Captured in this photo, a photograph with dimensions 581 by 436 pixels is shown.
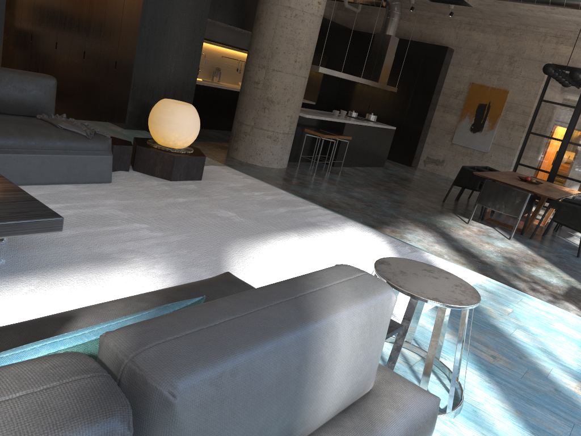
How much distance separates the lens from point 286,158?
871 cm

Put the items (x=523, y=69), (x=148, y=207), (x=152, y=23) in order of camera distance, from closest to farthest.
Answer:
(x=148, y=207)
(x=152, y=23)
(x=523, y=69)

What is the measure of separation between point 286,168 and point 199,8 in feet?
10.2

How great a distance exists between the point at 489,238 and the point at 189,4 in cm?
523

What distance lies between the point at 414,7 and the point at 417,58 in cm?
128

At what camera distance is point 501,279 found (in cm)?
557

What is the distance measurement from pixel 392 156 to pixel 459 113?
6.37 ft

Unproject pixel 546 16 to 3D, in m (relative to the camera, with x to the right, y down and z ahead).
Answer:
(5.11, -4.02, 10.05)

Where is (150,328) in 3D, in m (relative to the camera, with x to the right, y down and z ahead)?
(-0.24, 0.19, 0.88)

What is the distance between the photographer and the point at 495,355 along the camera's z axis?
2676 millimetres

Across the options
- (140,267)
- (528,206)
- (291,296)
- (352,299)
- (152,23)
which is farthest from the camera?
(528,206)

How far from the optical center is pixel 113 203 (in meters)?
3.50

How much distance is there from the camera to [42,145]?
3422 millimetres

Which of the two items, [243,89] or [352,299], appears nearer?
[352,299]

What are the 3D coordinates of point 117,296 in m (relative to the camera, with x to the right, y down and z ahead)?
(-0.80, 0.36, 2.31)

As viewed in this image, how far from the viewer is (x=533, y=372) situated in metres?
2.60

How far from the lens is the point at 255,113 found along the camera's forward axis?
819cm

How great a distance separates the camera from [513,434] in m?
2.04

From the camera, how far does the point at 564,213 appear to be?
25.0 ft

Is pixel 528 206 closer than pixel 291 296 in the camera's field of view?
No

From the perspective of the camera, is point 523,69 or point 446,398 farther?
point 523,69

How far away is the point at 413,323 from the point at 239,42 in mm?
10787

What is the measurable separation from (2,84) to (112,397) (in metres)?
3.64
